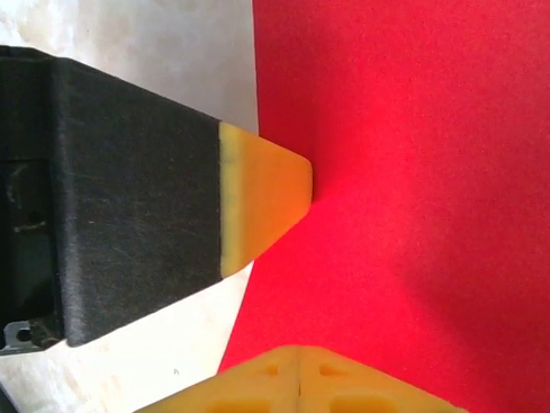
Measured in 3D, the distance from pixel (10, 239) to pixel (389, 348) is 0.09 metres.
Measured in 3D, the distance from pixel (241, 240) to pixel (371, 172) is 0.04 metres.
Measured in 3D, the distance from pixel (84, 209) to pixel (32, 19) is 0.21 metres.
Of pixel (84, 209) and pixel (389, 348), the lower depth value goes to pixel (84, 209).
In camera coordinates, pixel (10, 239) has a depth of 0.08 metres.
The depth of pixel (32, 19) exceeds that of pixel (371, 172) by 0.12 metres.
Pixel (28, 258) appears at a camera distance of 0.08 metres.
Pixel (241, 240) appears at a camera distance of 0.09 metres.
